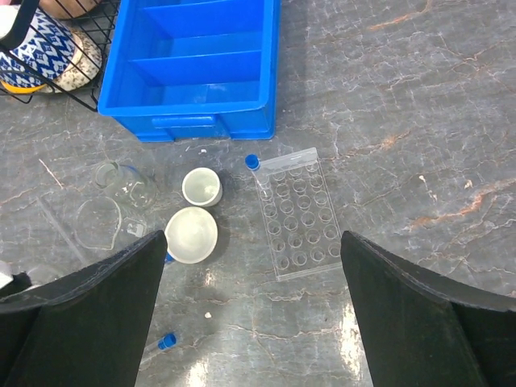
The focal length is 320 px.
Query: What's the sideways direction that gets the gripper clear of the white dish located at (190, 231)?
Result: right
Query: To put the white dish located at (190, 231) at the blue cap located at (251, 160), which way in the frame must it move? Answer with up or down.
Result: up
